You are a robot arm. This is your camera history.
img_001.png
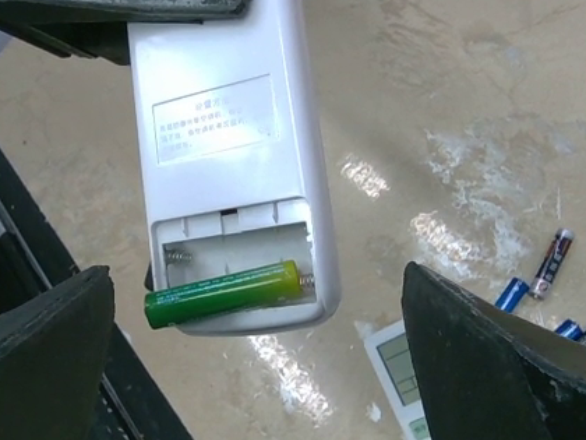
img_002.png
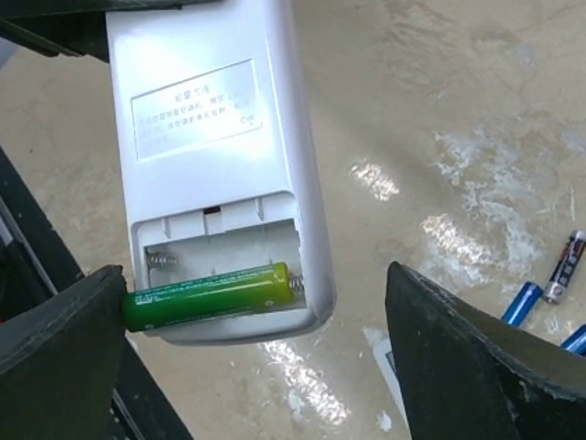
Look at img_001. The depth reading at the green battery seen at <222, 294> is 14.7 centimetres.
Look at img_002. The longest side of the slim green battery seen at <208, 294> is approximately 4.5 centimetres.
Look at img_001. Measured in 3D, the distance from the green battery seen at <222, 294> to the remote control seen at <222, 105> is 5.1 centimetres.
